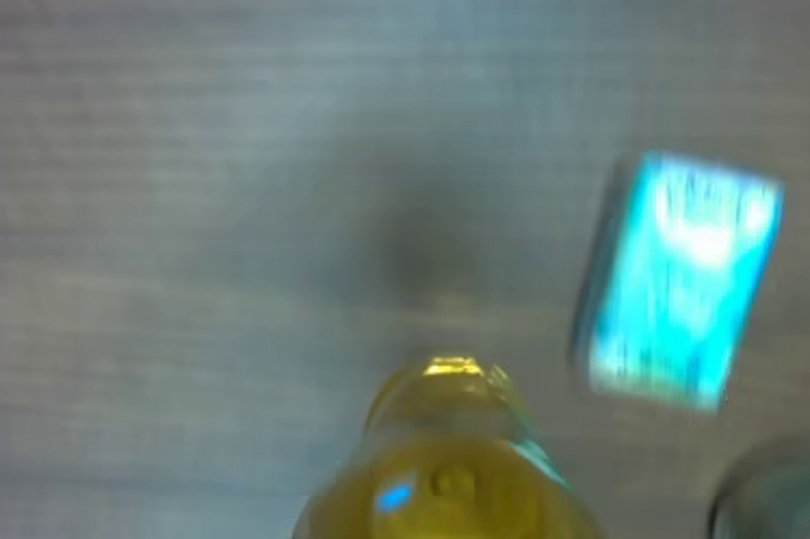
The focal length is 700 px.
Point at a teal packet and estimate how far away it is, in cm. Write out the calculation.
Position in the image: (694, 211)
Opposite edges: (592, 259), (750, 304)
Apparent size = sqrt((750 - 592)^2 + (304 - 259)^2) = 164 px
True size ≈ 5.7 cm
Depth = focal length * true size / apparent size = 700 * 5.7 / 164 = 24.3 cm
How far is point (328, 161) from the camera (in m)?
0.244
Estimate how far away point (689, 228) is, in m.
0.234
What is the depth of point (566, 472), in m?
0.275
